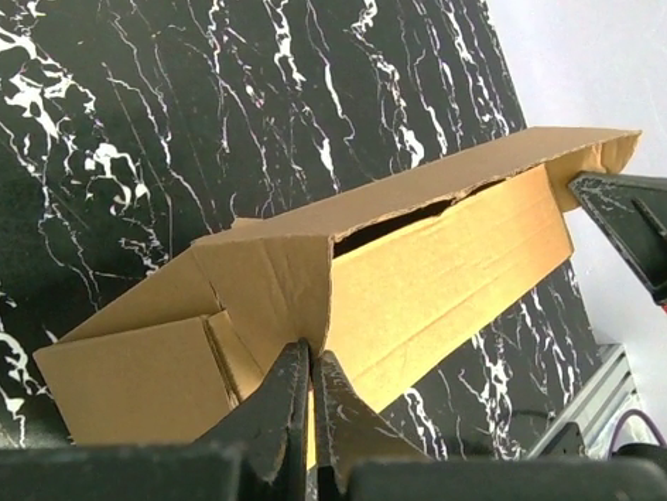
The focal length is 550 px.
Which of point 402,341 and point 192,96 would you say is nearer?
point 402,341

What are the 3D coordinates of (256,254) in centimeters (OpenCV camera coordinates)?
(-2.2, 0.1, 15.6)

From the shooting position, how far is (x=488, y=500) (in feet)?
0.119

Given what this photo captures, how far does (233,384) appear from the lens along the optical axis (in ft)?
0.573

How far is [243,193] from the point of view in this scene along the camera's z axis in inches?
16.07

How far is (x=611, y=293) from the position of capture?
2.618 feet

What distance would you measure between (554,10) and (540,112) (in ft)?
0.425

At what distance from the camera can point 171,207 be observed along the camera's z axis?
366 millimetres

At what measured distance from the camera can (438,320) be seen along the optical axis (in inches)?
8.98

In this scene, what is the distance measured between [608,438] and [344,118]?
0.551 metres

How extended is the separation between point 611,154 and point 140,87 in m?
0.300

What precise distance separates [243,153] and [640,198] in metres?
0.265

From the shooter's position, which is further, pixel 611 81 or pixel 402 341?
pixel 611 81

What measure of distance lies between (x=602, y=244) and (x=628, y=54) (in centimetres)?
25.0

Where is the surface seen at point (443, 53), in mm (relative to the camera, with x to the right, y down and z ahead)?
(124, -223, 640)

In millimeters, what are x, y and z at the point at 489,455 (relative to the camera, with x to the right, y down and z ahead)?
(157, 206, 545)

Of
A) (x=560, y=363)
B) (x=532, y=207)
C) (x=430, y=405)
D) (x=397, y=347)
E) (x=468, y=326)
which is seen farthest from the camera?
(x=560, y=363)

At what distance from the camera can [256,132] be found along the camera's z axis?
16.90 inches

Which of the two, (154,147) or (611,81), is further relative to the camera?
(611,81)

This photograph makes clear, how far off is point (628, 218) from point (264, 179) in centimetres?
24.8

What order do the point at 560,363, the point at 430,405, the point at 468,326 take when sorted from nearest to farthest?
the point at 468,326 < the point at 430,405 < the point at 560,363

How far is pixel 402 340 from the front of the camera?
0.699 ft

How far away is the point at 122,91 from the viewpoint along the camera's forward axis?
1.181 ft
